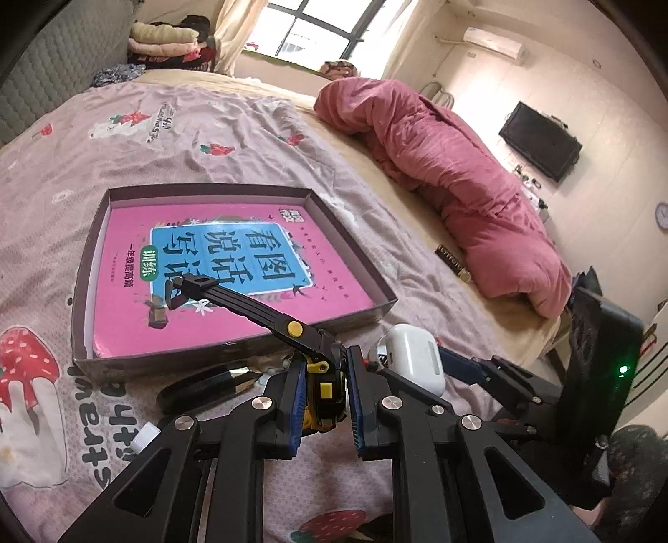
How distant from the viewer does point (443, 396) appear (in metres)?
0.264

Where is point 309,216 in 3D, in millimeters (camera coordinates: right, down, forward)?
(-30, -104, 376)

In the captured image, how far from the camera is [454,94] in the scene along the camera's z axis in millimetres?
2151

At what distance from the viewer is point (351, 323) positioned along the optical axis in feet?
0.823

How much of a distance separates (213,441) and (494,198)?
656mm

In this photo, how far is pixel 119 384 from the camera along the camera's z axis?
13.6 centimetres

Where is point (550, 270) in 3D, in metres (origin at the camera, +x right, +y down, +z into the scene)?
(0.490, -0.037, 0.417)

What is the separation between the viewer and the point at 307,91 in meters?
2.302

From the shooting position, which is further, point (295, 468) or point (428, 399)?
point (295, 468)

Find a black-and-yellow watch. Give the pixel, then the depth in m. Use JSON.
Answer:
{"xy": [323, 376], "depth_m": 0.104}

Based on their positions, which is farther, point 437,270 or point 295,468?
point 437,270

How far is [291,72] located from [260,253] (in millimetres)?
2920

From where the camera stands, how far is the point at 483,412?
0.879 ft

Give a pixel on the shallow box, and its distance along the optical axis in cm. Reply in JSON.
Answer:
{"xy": [368, 311], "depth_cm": 25.1}

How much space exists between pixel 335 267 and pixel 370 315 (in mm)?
85

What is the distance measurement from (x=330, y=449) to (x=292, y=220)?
11.35 inches

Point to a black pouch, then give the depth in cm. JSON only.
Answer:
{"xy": [200, 390], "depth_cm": 15.4}

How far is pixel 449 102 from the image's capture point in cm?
224.8

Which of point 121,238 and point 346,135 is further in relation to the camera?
point 346,135

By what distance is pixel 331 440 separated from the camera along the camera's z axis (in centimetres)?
18.3
